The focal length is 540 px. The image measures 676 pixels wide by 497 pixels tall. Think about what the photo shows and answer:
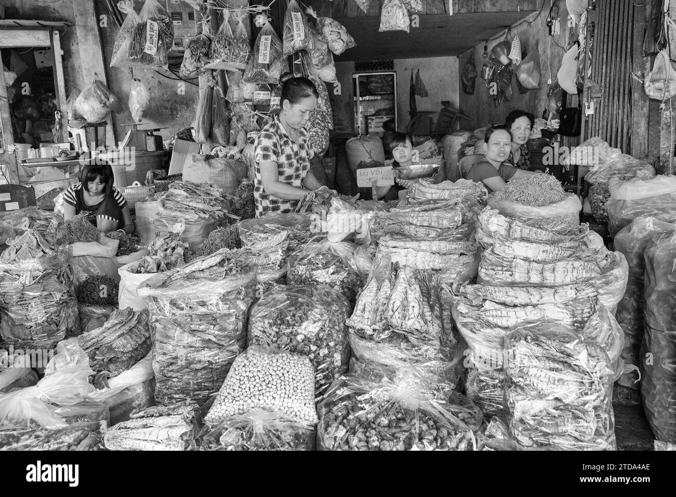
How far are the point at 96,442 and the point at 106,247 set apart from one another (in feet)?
4.47

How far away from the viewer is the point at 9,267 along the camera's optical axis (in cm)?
219

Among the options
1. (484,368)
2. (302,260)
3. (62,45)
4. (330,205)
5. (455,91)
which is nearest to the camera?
(484,368)

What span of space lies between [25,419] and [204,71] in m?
3.36

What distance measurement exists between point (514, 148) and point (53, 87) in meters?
5.23

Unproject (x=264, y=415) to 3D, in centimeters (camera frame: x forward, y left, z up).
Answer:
(154, 21, -48)

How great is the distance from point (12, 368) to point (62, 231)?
0.75 m

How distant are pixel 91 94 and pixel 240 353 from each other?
15.3 feet

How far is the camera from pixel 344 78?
8.02 metres

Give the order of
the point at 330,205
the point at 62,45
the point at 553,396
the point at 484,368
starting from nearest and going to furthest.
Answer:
1. the point at 553,396
2. the point at 484,368
3. the point at 330,205
4. the point at 62,45

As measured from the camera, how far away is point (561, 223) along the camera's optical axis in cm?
179

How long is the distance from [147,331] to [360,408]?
3.12ft

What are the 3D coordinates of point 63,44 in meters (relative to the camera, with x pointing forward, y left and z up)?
(5.69, 2.91, 2.15)

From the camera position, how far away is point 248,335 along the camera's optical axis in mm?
1810

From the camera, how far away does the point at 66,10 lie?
5.68 meters

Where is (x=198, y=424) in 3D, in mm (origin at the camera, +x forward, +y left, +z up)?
(1617, 420, -529)

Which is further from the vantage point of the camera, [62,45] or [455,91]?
[455,91]

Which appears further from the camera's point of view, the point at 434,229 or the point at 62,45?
the point at 62,45

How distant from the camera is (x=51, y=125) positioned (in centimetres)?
607

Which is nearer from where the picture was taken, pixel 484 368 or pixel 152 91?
pixel 484 368

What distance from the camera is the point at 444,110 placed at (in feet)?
24.1

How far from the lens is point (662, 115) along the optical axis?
10.5 ft

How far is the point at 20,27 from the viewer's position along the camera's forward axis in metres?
5.63
